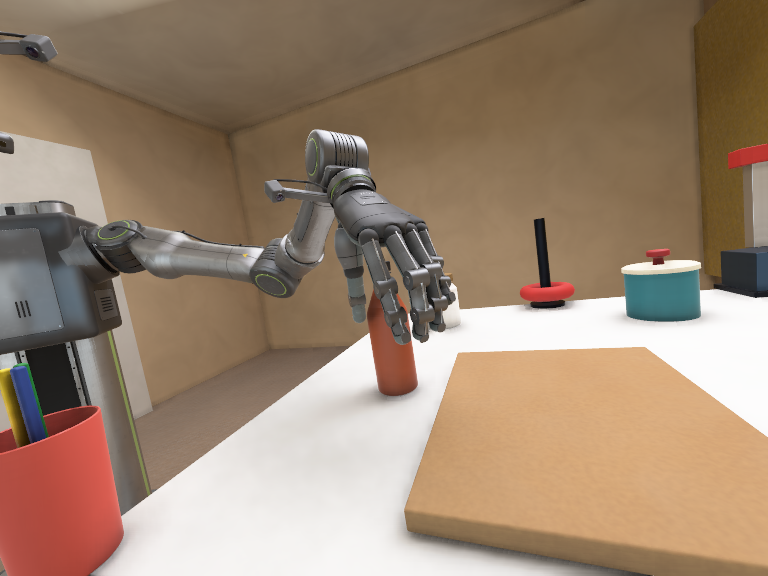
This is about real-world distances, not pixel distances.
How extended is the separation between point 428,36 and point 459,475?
126.22 inches

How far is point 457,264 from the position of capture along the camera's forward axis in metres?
3.040

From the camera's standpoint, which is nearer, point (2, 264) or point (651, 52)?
point (2, 264)

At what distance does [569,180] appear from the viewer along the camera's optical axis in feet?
8.602

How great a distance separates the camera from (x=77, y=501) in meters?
0.223

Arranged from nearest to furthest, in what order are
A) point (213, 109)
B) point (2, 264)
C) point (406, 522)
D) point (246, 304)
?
1. point (406, 522)
2. point (2, 264)
3. point (213, 109)
4. point (246, 304)

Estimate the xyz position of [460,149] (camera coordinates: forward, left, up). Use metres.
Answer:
(2.875, -0.708, 1.282)

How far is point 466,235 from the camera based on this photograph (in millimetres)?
2971

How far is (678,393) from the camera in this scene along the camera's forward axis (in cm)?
31.1

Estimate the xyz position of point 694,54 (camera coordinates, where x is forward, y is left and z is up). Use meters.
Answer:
(2.248, -2.248, 1.690)

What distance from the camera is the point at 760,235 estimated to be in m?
0.691

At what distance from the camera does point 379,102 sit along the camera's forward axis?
3.062 m

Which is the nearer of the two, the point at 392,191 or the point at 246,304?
the point at 392,191

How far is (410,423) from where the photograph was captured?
0.364 meters

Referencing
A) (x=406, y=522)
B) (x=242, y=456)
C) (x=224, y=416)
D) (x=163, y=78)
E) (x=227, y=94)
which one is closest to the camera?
(x=406, y=522)

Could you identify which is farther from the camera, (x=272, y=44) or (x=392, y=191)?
(x=392, y=191)

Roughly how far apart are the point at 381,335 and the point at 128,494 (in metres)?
1.061

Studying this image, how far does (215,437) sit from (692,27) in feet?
14.205

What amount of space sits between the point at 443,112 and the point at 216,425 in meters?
3.166

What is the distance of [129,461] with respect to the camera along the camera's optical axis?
0.933 m

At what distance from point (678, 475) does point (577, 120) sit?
309.3cm

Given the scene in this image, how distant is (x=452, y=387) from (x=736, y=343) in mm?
418

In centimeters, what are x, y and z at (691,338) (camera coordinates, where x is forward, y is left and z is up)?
(48.2, -47.7, -7.8)
